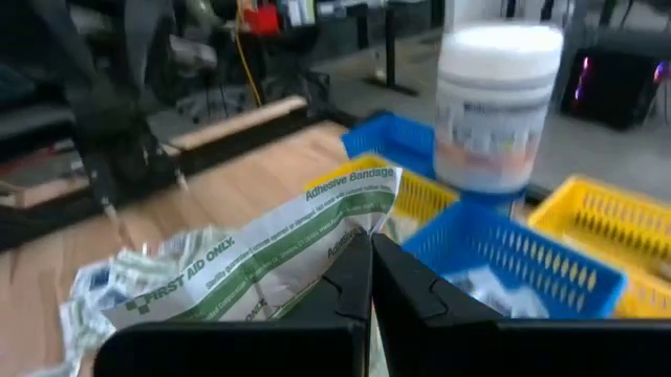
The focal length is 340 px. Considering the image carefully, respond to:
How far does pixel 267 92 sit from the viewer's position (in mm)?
3305

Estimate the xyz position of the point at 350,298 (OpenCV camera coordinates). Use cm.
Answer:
(0.2, 2.1, 6.4)

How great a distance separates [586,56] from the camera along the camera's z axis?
2.28 metres

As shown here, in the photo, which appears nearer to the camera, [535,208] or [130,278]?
[130,278]

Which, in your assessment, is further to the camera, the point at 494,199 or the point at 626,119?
the point at 626,119

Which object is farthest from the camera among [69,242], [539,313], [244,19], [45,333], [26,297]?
[244,19]

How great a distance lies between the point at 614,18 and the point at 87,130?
342.8cm

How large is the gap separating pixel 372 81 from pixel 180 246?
3.35 m

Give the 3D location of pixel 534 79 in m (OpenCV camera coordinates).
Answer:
(0.162, -0.092, 0.285)

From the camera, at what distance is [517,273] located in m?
0.33

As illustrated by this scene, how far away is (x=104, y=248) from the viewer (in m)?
0.43

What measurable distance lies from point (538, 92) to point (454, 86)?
0.07 m

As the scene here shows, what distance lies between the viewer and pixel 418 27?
4.80 meters

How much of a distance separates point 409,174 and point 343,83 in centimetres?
333.2

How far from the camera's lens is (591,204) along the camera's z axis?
36.4 cm

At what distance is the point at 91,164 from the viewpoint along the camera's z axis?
0.50 metres

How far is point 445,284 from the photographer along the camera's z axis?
7.0cm

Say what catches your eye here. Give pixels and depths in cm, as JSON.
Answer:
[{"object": "adhesive bandage packet", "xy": [283, 251], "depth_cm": 9.9}]
